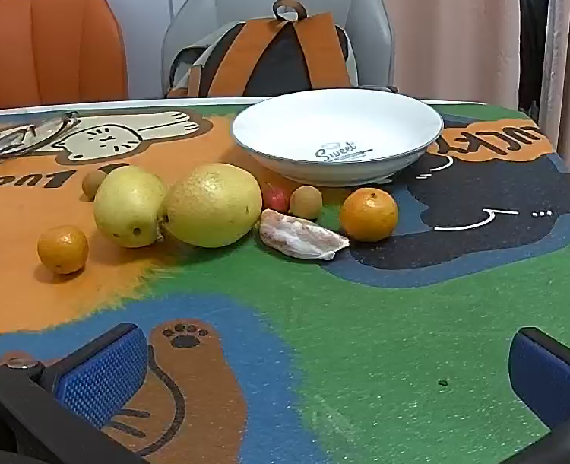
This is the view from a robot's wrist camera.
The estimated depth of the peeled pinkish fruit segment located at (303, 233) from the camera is 402 mm.
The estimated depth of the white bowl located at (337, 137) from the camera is 587 mm.
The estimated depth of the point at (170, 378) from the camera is 314 mm.
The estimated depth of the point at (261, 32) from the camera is 1012 mm.
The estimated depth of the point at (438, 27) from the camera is 1621 mm.
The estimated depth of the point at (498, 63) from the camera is 1649 mm.
